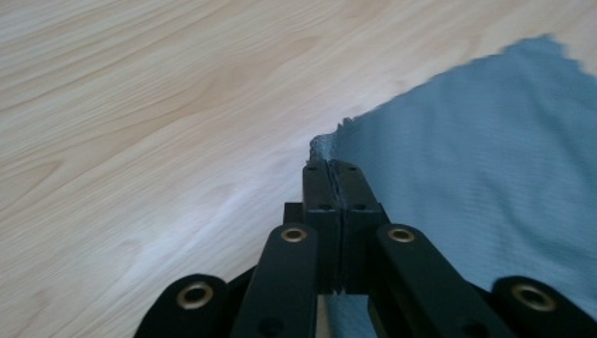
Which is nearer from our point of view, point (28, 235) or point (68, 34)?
point (28, 235)

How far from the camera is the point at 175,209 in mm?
150

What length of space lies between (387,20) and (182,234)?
7.16 inches

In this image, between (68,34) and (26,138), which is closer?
(26,138)

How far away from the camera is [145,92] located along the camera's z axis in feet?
0.586

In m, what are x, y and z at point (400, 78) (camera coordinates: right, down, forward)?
(0.061, -0.055, 0.182)

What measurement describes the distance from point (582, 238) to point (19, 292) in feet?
0.852

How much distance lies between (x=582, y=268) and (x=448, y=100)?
0.102m

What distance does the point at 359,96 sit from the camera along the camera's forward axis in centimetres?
17.7

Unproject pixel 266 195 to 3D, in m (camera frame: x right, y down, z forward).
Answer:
(-0.016, 0.013, 0.153)

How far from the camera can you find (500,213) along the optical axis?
14.9 cm

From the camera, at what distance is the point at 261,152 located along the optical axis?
0.163 m

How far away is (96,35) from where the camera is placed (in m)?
0.196

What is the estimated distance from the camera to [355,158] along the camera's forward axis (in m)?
0.162

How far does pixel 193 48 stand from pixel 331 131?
0.341ft

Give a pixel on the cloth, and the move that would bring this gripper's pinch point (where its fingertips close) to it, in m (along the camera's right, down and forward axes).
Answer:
(478, 175), offset (0.083, -0.004, 0.044)

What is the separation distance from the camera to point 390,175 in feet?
0.516

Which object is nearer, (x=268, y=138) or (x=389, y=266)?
(x=389, y=266)
